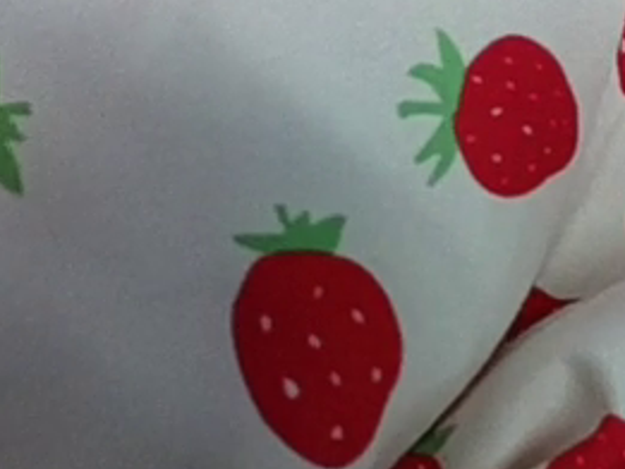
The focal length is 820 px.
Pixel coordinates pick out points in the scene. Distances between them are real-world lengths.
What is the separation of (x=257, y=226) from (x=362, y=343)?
0.53 inches

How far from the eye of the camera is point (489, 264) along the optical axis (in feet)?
0.25

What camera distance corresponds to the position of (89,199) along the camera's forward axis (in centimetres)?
6.2

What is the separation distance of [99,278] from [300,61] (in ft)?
0.09

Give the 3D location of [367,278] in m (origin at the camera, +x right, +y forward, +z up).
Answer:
(0.005, 0.071, -0.004)

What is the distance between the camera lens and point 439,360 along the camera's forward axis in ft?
0.24

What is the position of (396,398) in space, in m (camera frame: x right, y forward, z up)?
(0.007, 0.071, -0.015)

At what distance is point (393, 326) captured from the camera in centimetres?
7.1

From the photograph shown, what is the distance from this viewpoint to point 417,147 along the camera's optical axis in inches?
2.92

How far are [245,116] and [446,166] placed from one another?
19 millimetres

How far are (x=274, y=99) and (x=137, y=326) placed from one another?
23 mm

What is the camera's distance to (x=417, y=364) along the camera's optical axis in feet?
0.24

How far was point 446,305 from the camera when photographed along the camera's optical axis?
7.4 cm

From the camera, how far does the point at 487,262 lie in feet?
0.25

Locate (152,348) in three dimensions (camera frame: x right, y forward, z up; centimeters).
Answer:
(-1.2, 6.2, -0.8)

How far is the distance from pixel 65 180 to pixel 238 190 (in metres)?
0.01

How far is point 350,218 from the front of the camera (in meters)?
0.07
